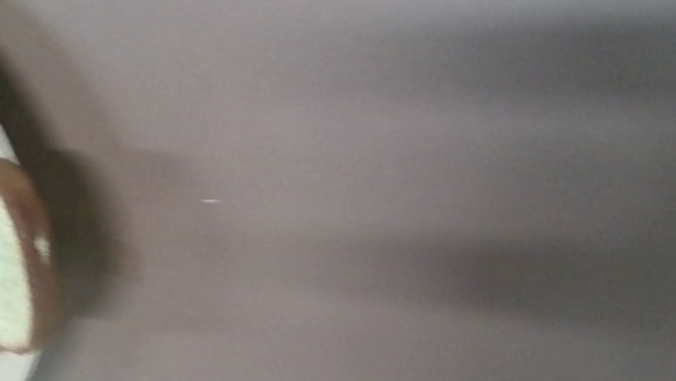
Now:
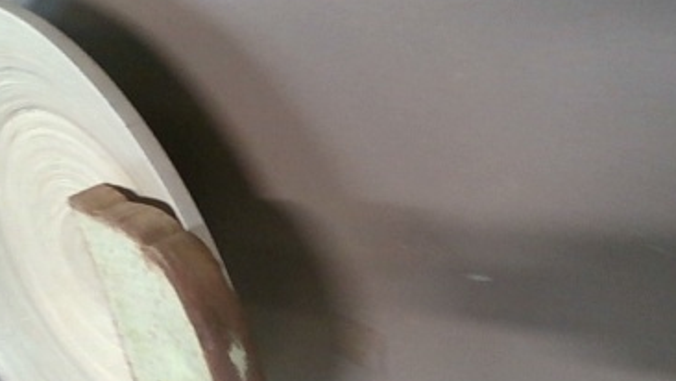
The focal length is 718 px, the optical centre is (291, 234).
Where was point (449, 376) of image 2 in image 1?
[188, 275]
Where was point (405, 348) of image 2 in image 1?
[157, 258]
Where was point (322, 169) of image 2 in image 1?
[104, 125]
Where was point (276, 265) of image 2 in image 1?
[59, 201]
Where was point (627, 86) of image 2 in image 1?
[299, 78]
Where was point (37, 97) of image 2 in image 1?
out of view
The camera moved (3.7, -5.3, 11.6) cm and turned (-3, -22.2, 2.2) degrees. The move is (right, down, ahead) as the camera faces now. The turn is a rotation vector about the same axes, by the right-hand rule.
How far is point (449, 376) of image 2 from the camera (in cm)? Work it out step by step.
Match in image 1: (188, 275)
Lens distortion: small
Without the rotation = (188, 275) rotated by (3, 22.2, -2.2) degrees = (471, 236)
Disparity in y = 236 - 376 = -140 px
Pixels from centre = 236 - 234 = 2 px
Depth = (focal length * move down - pixels from centre * move ahead) / disparity = (718 * (-5.3) - 2 * 11.6) / (-140) = (-3805.4 - 23.2) / (-140) = -3828.6 / (-140) = 27.3 cm
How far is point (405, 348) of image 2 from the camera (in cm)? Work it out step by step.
Match in image 1: (157, 258)
Lens distortion: small
Without the rotation = (157, 258) rotated by (3, 22.2, -2.2) degrees = (439, 220)
Disparity in y = 220 - 348 = -128 px
Pixels from centre = 220 - 234 = -14 px
Depth = (focal length * move down - pixels from centre * move ahead) / disparity = (718 * (-5.3) - (-14) * 11.6) / (-128) = (-3805.4 - (-162.4)) / (-128) = -3643 / (-128) = 28.5 cm
